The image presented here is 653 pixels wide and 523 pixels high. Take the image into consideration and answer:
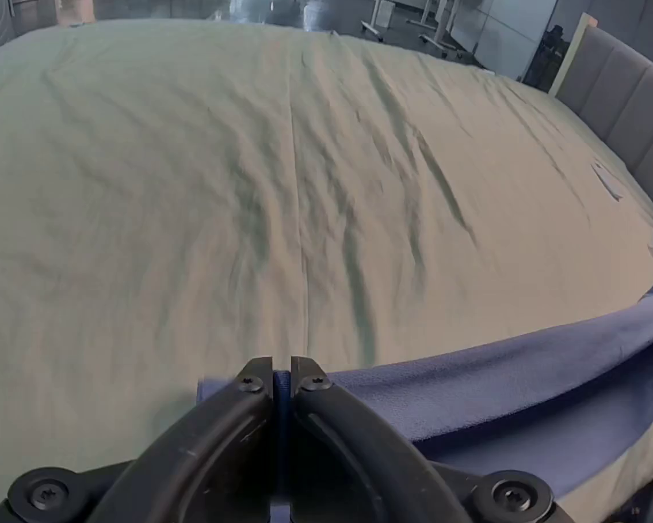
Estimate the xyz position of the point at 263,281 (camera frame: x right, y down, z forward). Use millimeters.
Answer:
(-52, 18, 271)

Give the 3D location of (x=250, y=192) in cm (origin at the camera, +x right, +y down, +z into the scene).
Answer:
(-7.8, -7.2, 32.8)

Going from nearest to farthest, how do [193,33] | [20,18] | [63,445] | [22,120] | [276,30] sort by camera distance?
[63,445] < [22,120] < [193,33] < [276,30] < [20,18]

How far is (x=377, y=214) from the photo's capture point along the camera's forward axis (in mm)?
354

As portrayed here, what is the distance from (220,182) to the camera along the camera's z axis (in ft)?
1.068

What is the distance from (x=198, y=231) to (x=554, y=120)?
41.42 inches

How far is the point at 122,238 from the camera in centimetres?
25.4

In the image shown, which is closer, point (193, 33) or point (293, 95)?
point (293, 95)

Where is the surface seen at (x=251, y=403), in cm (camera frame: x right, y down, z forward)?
(-1.9, 3.9, 8.2)

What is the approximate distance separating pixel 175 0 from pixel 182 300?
167.82 inches

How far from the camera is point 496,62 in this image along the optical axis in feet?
8.450

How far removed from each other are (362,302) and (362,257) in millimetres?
49

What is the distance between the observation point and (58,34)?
1.806 ft

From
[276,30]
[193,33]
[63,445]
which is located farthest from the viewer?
[276,30]

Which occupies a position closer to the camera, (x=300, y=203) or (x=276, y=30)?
(x=300, y=203)

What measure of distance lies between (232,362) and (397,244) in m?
0.199

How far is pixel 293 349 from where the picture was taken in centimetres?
24.4

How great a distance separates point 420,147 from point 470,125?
0.204 metres

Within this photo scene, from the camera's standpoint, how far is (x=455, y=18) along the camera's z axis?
3202 mm

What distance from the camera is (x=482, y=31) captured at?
2711 millimetres

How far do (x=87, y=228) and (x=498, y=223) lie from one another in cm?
47.6

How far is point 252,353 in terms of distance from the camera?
0.233m

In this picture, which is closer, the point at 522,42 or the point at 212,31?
the point at 212,31
